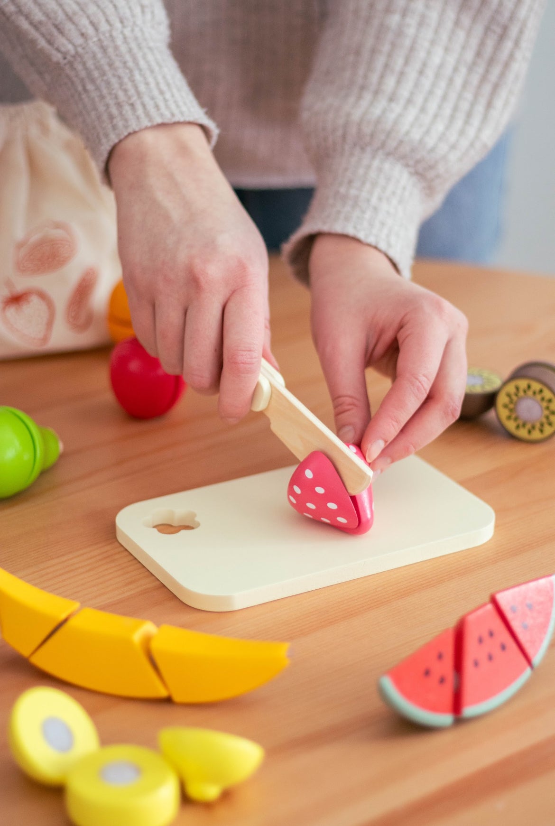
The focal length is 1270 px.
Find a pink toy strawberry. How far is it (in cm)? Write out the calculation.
Location: (329, 496)
Opposite edges: (296, 469), (371, 527)
Size in pixels = sqrt((371 - 296)**2 + (527 - 469)**2) = 95 px
Actual size ~ 4.9 cm
Depth = focal length * actual size / size in pixels = 1270 * 4.9 / 95 = 65.5 cm
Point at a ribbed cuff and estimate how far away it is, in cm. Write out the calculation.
Location: (124, 90)
Opposite edges: (48, 83), (193, 95)
Size in pixels = sqrt((193 - 48)**2 + (95 - 83)**2) = 145 px
Actual size ~ 8.3 cm
Depth = focal length * actual size / size in pixels = 1270 * 8.3 / 145 = 72.7 cm
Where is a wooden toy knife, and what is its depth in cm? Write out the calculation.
Location: (306, 430)
Opposite edges: (258, 382), (365, 487)
Size in pixels = sqrt((365 - 258)**2 + (487 - 382)**2) = 150 px
Actual size ~ 7.9 cm
Depth = focal length * actual size / size in pixels = 1270 * 7.9 / 150 = 66.9 cm
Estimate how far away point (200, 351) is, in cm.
66.9
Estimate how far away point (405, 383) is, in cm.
68.8
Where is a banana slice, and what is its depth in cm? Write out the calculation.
Location: (213, 663)
Opposite edges: (155, 662), (284, 666)
Size in pixels = sqrt((284 - 155)**2 + (666 - 662)**2) = 129 px
Actual size ~ 5.4 cm
Depth = focal length * actual size / size in pixels = 1270 * 5.4 / 129 = 53.2 cm
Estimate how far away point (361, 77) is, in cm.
81.7
